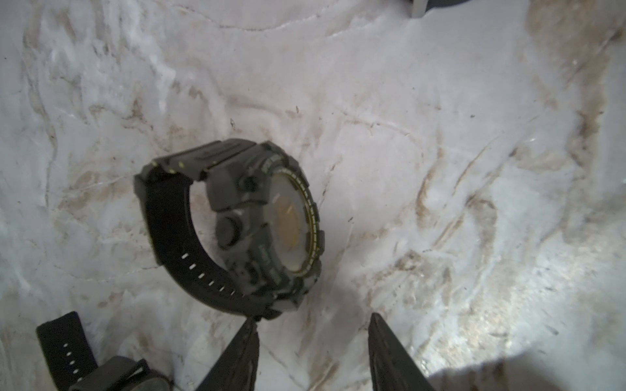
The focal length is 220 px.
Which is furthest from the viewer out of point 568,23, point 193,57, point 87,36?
point 87,36

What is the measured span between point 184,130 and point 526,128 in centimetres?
16.4

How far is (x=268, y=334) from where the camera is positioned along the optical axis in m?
0.118

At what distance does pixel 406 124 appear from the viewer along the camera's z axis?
0.317ft

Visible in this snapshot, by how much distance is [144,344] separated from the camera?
0.468ft

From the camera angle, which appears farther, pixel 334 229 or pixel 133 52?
pixel 133 52

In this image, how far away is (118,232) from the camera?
146mm

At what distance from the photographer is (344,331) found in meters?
0.107

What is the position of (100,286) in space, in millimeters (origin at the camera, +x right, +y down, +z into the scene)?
(-145, 54, 152)

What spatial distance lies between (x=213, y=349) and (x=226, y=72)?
148 mm

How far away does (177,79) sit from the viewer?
0.424ft

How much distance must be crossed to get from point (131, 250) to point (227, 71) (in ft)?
0.398

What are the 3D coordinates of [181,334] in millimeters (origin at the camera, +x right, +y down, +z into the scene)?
(-78, 75, 134)

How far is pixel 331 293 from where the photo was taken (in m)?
0.108

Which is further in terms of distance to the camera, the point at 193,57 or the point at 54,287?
the point at 54,287

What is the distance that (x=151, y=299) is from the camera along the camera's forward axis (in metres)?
0.140

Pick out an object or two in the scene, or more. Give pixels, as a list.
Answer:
- yellow-ringed dial (288, 220)
- black watch (237, 223)

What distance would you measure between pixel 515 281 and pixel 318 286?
82mm
